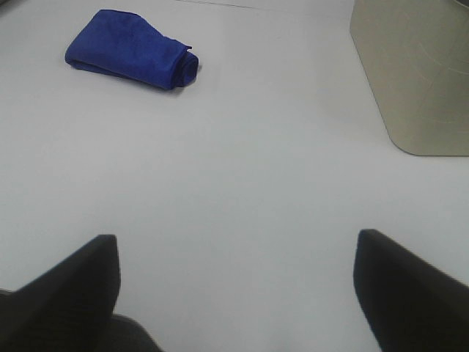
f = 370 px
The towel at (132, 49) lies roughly 16.8 inches from the fingertips.
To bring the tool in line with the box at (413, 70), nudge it right.
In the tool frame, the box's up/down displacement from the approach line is 1.1 inches up.
